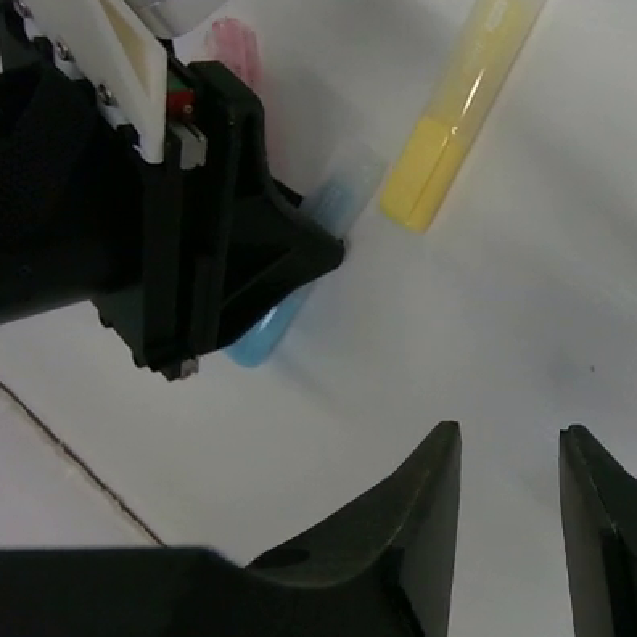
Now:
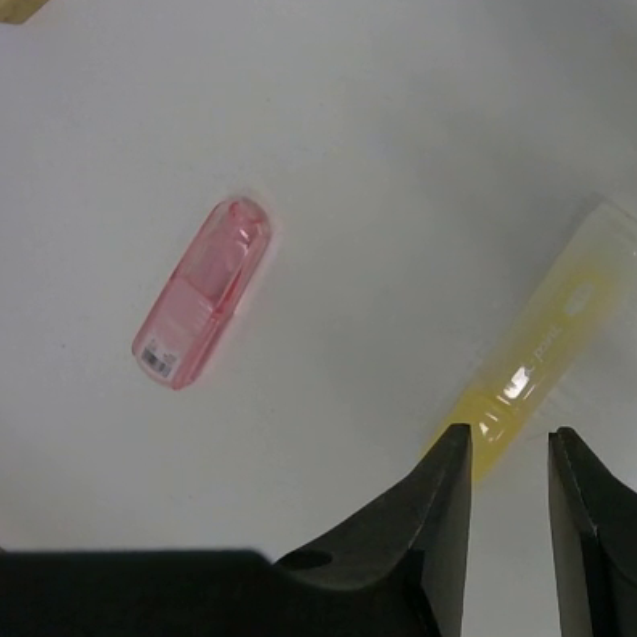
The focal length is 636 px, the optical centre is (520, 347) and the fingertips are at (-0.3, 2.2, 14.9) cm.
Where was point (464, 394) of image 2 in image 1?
[416, 127]
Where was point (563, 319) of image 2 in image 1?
[486, 34]
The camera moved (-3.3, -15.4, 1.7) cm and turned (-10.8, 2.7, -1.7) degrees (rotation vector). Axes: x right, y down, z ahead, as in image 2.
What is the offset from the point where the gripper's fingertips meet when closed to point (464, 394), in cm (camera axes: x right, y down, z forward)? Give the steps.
Match in image 1: (416, 127)
Lens distortion: small
With the camera's turn undone = (416, 127) rotated by (10.8, -2.7, 1.7) degrees = (383, -25)
Disparity in y = -25 - 394 = -419 px
Pixels from centre = -25 - 347 = -372 px
Depth = (focal length · move down - pixels from centre · move ahead) / disparity = (636 · (-15.4) - (-372) · 1.7) / (-419) = (-9794.4 - (-632.4)) / (-419) = -9162 / (-419) = 21.9 cm
Right of the camera = (x - centre x) · depth / focal length = (464 - 520) · 21.9 / 636 = -1.9 cm
Down from the camera = (y - centre y) · depth / focal length = (394 - 347) · 21.9 / 636 = 1.6 cm
Offset = (right, down, depth) - fingertips = (-1.9, 1.6, 21.9) - (-0.3, 2.2, 14.9) = (-1.6, -0.6, 7.0) cm
Between the fingers? no
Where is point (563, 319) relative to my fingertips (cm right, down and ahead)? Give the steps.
Match in image 1: (486, 34)
Lens distortion: small
With the camera's turn undone = (486, 34) rotated by (10.8, -2.7, 1.7) degrees = (462, -135)
Disparity in y = -135 - 319 = -454 px
Pixels from centre = -135 - 347 = -482 px
Depth = (focal length · move down - pixels from centre · move ahead) / disparity = (636 · (-15.4) - (-482) · 1.7) / (-454) = (-9794.4 - (-819.4)) / (-454) = -8975 / (-454) = 19.8 cm
Right of the camera = (x - centre x) · depth / focal length = (563 - 520) · 19.8 / 636 = 1.3 cm
Down from the camera = (y - centre y) · depth / focal length = (319 - 347) · 19.8 / 636 = -0.9 cm
Offset = (right, down, depth) - fingertips = (1.3, -0.9, 19.8) - (-0.3, 2.2, 14.9) = (1.6, -3.1, 4.9) cm
Between the fingers? no
